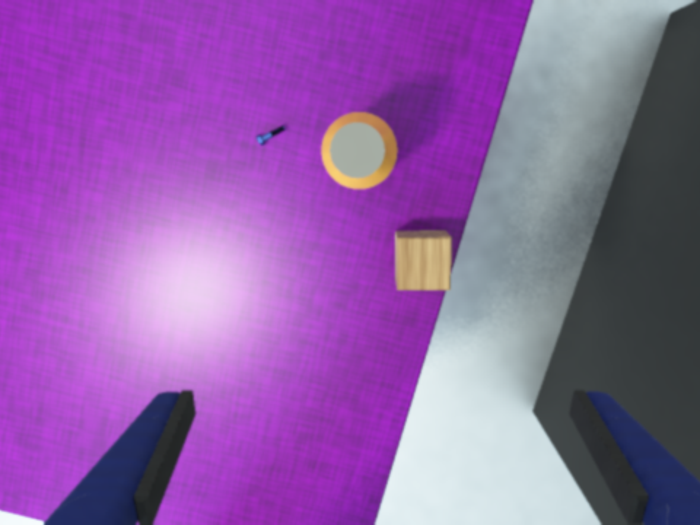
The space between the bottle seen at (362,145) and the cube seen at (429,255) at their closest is 44 millimeters.
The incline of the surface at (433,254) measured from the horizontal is 0 deg.
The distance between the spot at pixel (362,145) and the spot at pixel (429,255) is 133 millimeters.
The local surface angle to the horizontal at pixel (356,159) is 0 deg.
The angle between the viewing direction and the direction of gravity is 11 deg.
